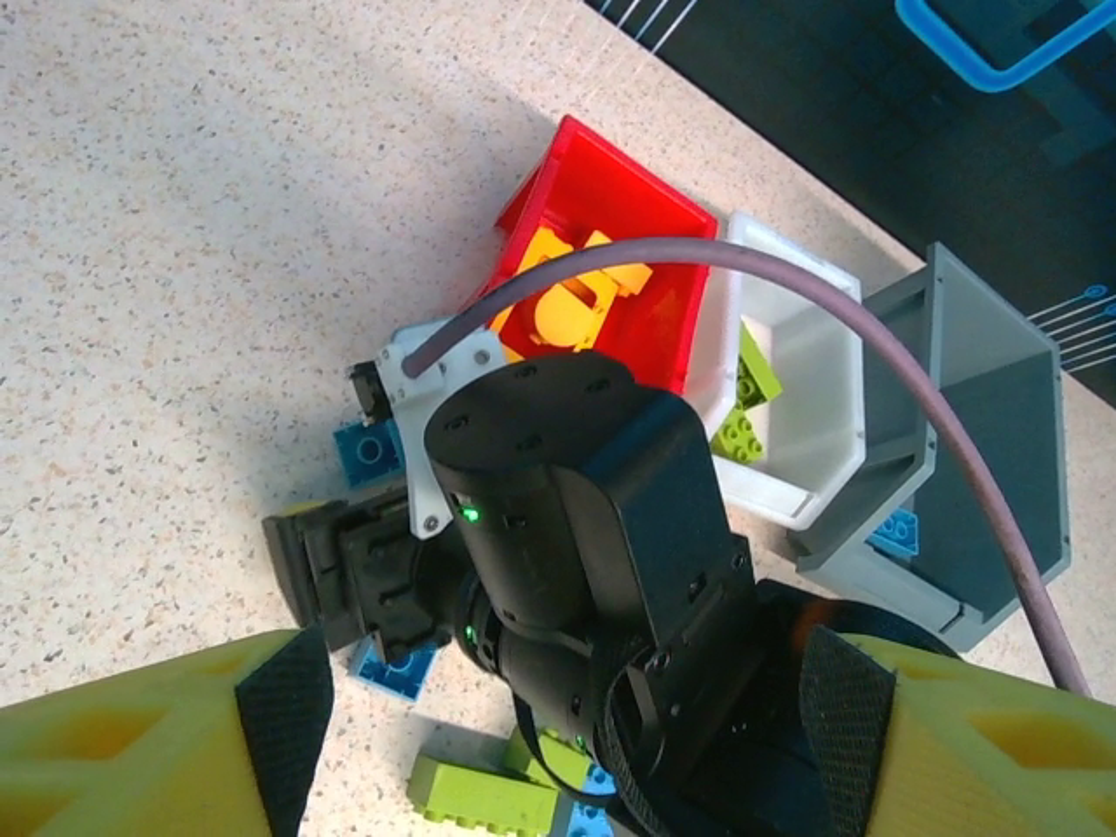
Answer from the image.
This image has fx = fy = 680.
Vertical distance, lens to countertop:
14 in
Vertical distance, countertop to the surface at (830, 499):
2 in
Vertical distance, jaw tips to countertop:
11 in
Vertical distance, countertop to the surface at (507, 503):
8 in
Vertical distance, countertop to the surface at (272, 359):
0 in
